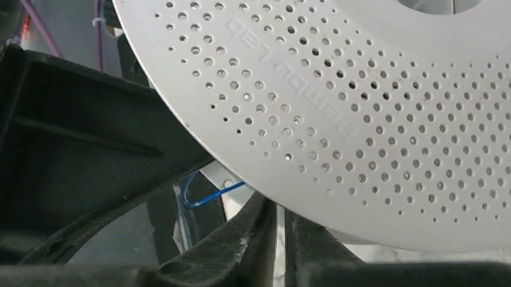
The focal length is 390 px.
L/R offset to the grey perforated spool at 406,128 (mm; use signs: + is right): +37
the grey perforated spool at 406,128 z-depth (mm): 110
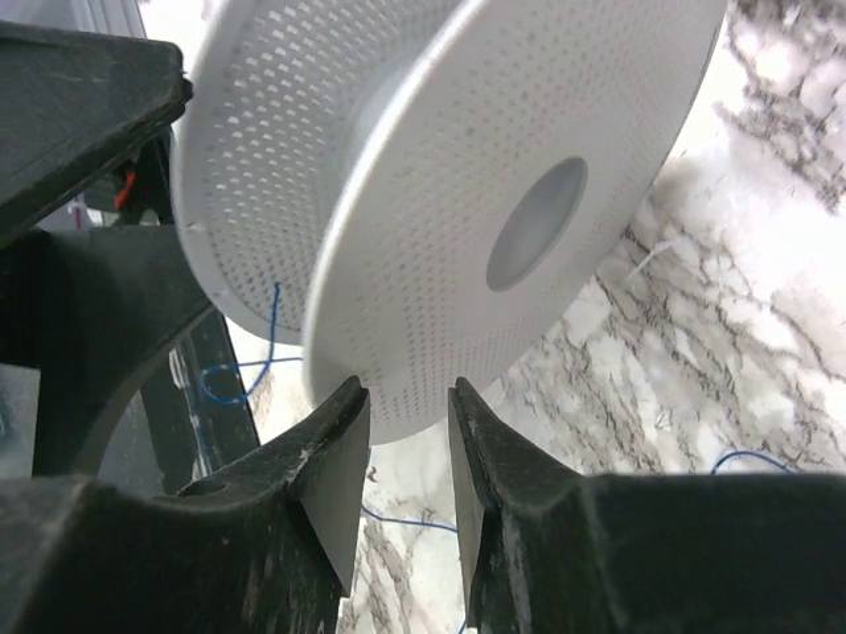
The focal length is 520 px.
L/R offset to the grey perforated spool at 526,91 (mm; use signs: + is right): +29
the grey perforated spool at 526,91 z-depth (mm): 121
